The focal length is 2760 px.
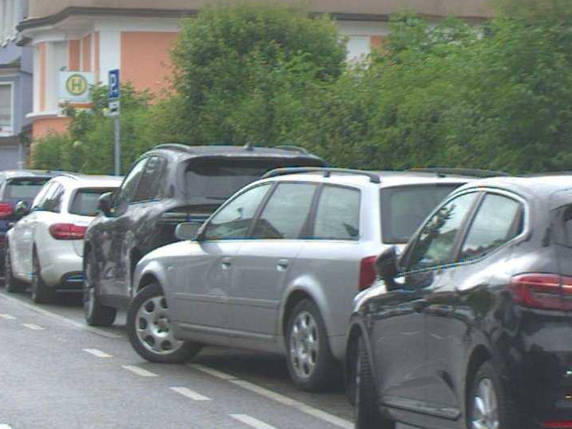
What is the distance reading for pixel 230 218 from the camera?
20.1m

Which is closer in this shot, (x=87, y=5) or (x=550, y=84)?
(x=550, y=84)

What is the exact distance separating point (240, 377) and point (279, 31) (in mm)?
22365

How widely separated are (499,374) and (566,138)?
504 inches

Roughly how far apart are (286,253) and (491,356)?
6.65 m

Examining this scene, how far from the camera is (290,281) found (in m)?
18.7

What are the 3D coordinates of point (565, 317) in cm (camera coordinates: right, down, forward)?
(119, 44, 1179)

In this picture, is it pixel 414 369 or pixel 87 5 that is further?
pixel 87 5

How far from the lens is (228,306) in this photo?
19.8 meters

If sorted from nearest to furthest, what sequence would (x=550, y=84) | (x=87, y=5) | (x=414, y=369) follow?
(x=414, y=369)
(x=550, y=84)
(x=87, y=5)

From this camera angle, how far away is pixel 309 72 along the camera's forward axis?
110ft

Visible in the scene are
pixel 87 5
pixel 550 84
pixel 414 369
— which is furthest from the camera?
pixel 87 5

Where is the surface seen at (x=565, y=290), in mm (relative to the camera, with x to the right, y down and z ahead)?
(1193, 319, 11791)

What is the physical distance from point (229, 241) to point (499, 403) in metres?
7.55

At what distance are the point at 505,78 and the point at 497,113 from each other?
2.32ft

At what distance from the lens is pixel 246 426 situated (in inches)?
586

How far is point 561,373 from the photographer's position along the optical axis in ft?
38.4

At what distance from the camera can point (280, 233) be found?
19.2 metres

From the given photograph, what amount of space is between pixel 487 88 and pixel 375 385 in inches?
518

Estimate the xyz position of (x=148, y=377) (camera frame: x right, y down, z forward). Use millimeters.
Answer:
(-889, 1050, 17855)

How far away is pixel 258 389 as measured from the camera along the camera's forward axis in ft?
55.5

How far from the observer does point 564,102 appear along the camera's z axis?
2485 centimetres
